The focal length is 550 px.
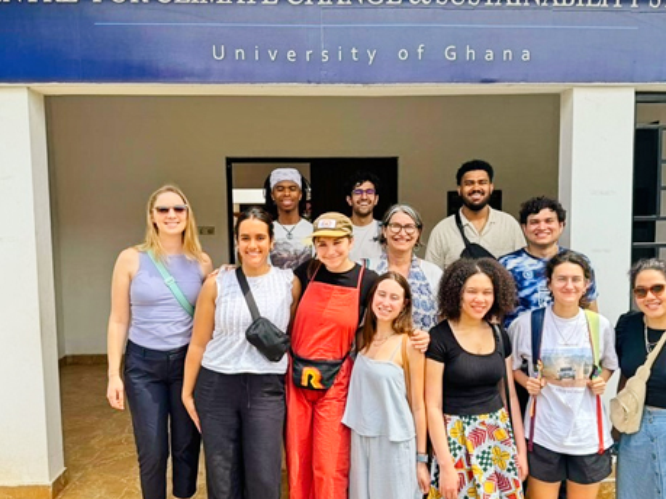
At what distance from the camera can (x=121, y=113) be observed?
5684 millimetres

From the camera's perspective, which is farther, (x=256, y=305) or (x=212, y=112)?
(x=212, y=112)

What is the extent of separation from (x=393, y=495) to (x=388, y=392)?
45cm

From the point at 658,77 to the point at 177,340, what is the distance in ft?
9.91

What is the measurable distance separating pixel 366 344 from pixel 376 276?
31 centimetres

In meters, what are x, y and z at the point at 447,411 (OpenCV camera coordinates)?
(0.50, 0.70, 2.37)

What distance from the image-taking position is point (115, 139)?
225 inches

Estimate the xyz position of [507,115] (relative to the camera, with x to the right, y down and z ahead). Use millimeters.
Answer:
(1864, -1437, 5745)

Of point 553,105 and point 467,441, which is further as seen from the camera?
point 553,105

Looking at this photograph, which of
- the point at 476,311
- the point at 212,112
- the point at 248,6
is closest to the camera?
the point at 476,311

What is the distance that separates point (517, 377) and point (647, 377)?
53cm

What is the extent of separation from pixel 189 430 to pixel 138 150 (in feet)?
12.4

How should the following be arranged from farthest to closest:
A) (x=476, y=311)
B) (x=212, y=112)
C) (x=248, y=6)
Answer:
(x=212, y=112)
(x=248, y=6)
(x=476, y=311)

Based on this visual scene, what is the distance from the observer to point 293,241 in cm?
323

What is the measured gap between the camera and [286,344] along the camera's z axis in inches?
95.4

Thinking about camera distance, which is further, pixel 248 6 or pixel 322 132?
pixel 322 132

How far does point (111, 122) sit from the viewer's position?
18.7ft

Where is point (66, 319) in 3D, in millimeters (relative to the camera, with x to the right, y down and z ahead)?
(-2806, 738, 5935)

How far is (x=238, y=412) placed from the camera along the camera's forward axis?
255cm

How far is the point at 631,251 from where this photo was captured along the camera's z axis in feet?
11.4

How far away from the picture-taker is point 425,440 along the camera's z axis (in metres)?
2.40

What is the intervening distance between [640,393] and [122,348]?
2.34 meters

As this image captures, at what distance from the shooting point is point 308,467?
265 cm
